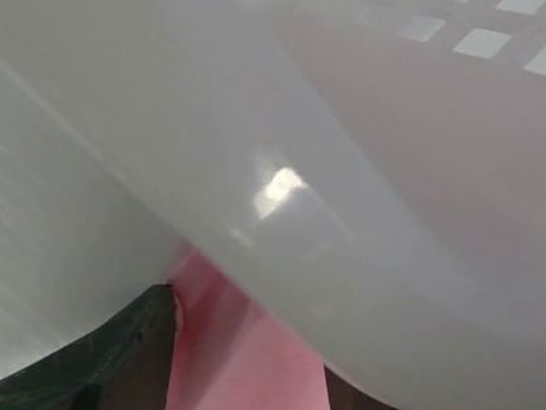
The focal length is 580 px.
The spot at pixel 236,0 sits 133 mm from the camera.
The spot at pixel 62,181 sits 132 mm from the camera.
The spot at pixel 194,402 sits 158 mm from the camera.
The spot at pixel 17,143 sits 126 mm from the camera.
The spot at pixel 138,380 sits 105 mm from the camera.
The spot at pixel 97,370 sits 86 mm from the camera.
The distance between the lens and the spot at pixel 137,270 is 144 mm.
